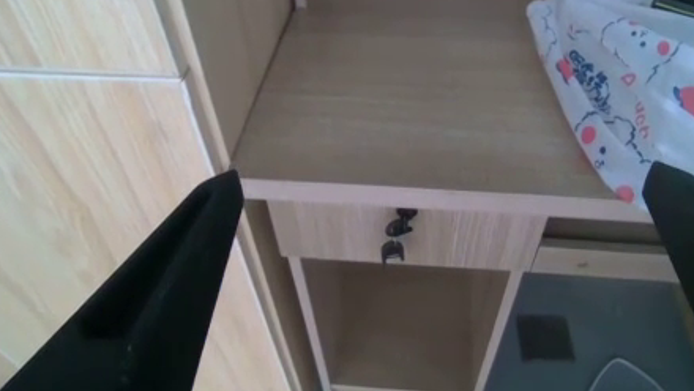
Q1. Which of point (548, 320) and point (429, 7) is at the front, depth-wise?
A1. Point (429, 7).

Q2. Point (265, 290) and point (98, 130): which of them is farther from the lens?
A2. Point (265, 290).

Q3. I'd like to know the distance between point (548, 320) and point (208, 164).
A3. 86.9 cm.

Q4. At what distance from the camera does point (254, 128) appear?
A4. 53.5 cm.

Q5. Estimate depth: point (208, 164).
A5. 48.1 cm.

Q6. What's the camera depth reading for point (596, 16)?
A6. 45.7 cm.

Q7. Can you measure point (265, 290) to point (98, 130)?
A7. 28.1 cm.

